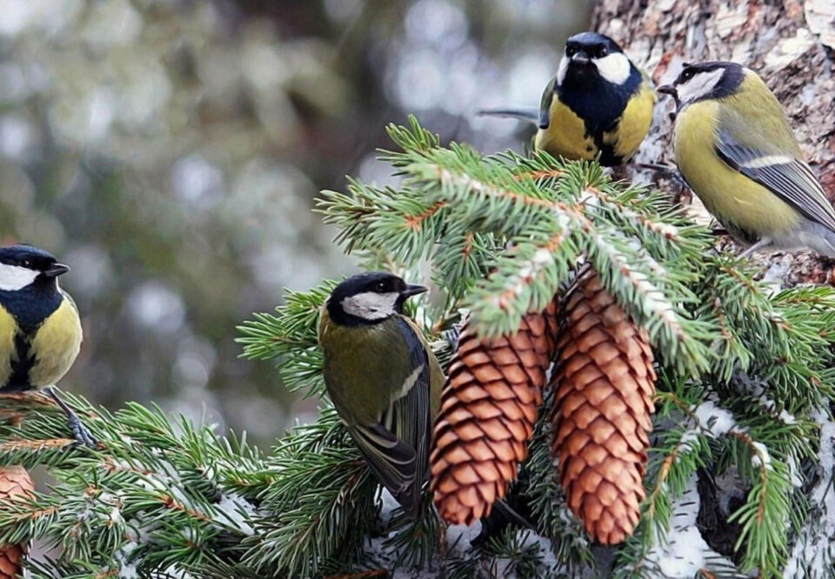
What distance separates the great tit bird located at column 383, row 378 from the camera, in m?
0.682 m from the camera.
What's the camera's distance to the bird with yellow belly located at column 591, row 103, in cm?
Roughly 74.6 cm.
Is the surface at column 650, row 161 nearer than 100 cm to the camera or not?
Yes
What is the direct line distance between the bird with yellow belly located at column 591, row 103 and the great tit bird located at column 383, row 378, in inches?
approx 7.2 in
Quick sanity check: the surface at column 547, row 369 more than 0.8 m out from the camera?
No
